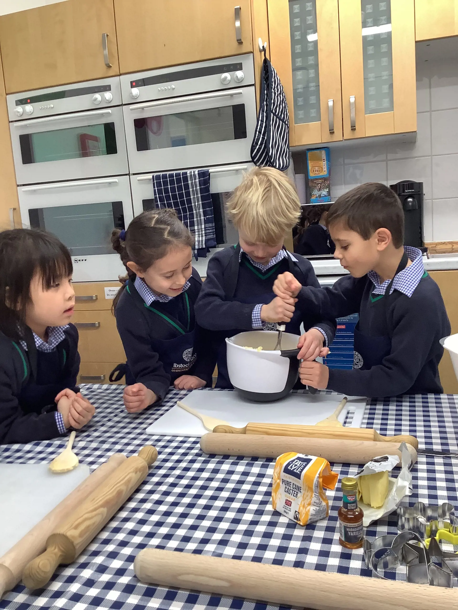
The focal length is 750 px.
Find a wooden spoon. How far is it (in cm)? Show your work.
Pixel: (203, 418)
Endpoints: (176, 403), (228, 425)
Size in the image = √((228 - 176)² + (425 - 403)²) = 56 px
Actual size ≈ 11.6 cm
Distance = focal length × actual size / size in the image = 750 × 11.6 / 56 = 155.4 cm
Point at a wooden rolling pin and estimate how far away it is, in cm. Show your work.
Pixel: (301, 446)
Endpoints: (200, 443), (414, 452)
Size in the image = √((414 - 200)² + (452 - 443)²) = 214 px
Actual size ≈ 38.9 cm
Distance = focal length × actual size / size in the image = 750 × 38.9 / 214 = 136.3 cm
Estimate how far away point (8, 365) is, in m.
1.619
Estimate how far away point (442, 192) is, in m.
3.401
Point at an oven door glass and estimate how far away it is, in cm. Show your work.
Pixel: (70, 146)
Endpoints: (13, 154), (125, 140)
Size in the image = √((125 - 13)² + (154 - 140)²) = 113 px
Actual size ≈ 53.3 cm
Distance = focal length × actual size / size in the image = 750 × 53.3 / 113 = 353.8 cm
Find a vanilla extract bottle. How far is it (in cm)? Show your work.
Pixel: (350, 515)
Endpoints: (349, 476), (351, 548)
Size in the image = √((351 - 349)² + (548 - 476)²) = 72 px
Actual size ≈ 10.7 cm
Distance = focal length × actual size / size in the image = 750 × 10.7 / 72 = 111.5 cm
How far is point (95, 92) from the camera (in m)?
3.381
